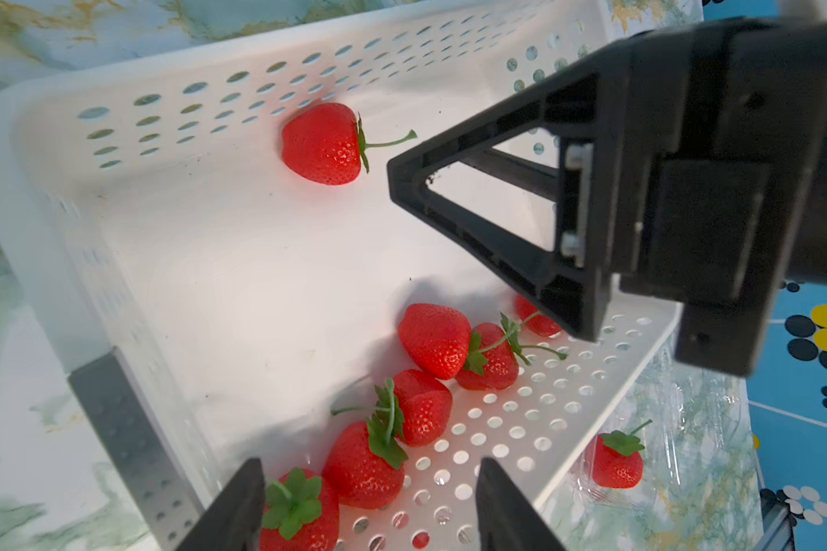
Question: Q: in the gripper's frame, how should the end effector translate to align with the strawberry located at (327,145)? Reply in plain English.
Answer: 1.7 cm to the left and 4.6 cm up, then it's aligned.

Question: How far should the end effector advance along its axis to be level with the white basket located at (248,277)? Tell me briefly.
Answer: 11.3 cm from the fingertips.

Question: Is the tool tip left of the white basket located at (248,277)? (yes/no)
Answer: No.

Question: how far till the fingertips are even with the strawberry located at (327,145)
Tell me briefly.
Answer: Around 14.0 cm to go.

